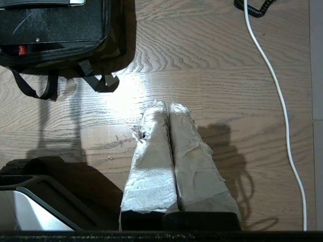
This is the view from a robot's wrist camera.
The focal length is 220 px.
Input: Can you tell me whether the case at <36, 23> or the spot at <298, 27> is closer to the camera?
Output: the case at <36, 23>
Input: Along the viewing direction, how far away is the spot at <72, 133> (cm)?
Output: 56.2 cm
Input: Camera distance of the spot at <258, 122> (cm)?
Output: 57.8 cm
Input: Based on this photo, what's the distance between the spot at <298, 27> and the case at <36, 23> (cm)?
Output: 62.1 cm
Input: What is the distance between the camera and the spot at <293, 71> (cm)?
Output: 57.8 cm
Input: Let me know the depth of the spot at <164, 95>. Answer in cm.
Output: 56.6 cm
